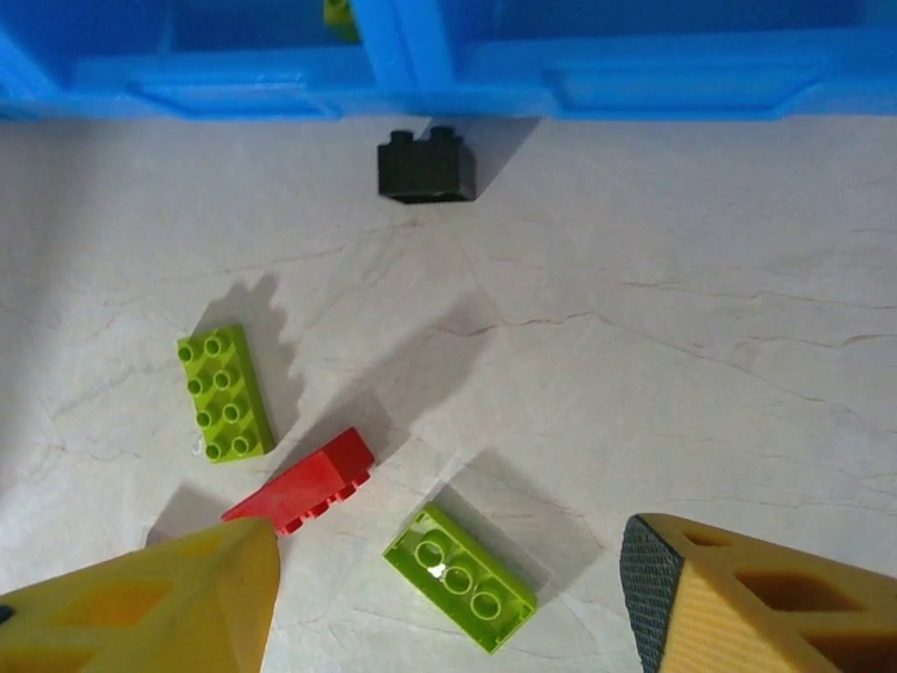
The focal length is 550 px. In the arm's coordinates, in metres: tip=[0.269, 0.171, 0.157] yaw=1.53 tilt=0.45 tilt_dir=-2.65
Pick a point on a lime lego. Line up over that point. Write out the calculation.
Lime lego: pixel (224, 391)
Spot straight below the gripper: (530, 396)
Error right in the picture: about -0.142 m
Error up in the picture: about 0.000 m
Picture right, in the arm's axes = (cos(yaw), sin(yaw)) = (cos(1.53), sin(1.53)) = (0.041, 0.999)
Picture up, in the arm's axes = (-sin(yaw), cos(yaw)) = (-0.999, 0.041)
Move = error right * picture right + error up * picture up = -0.142 * (0.041, 0.999) + 0.000 * (-0.999, 0.041) = (-0.006, -0.142) m
Target = tip + move = (0.269, 0.171) + (-0.006, -0.142) = (0.263, 0.029) m
Length of the move = sqrt((-0.006)^2 + (-0.142)^2) = 0.142 m
Lined up before the move (within 0.02 m)? 0.142 >= 0.02, so no
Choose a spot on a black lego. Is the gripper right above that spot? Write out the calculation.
Black lego: pixel (425, 166)
Spot straight below the gripper: (530, 396)
Error right in the picture: about -0.035 m
Error up in the picture: about 0.091 m
Picture right, in the arm's axes = (cos(yaw), sin(yaw)) = (cos(1.53), sin(1.53)) = (0.041, 0.999)
Picture up, in the arm's axes = (-sin(yaw), cos(yaw)) = (-0.999, 0.041)
Move = error right * picture right + error up * picture up = -0.035 * (0.041, 0.999) + 0.091 * (-0.999, 0.041) = (-0.092, -0.031) m
Target = tip + move = (0.269, 0.171) + (-0.092, -0.031) = (0.177, 0.140) m
Length of the move = sqrt((-0.092)^2 + (-0.031)^2) = 0.097 m
Lined up (within 0.02 m)? 0.097 >= 0.02, so no
